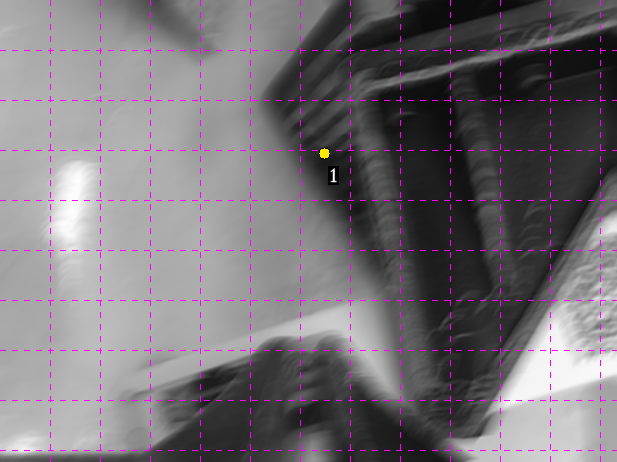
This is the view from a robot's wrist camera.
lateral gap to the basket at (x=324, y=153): 11 mm to the right
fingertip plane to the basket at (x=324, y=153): 320 mm
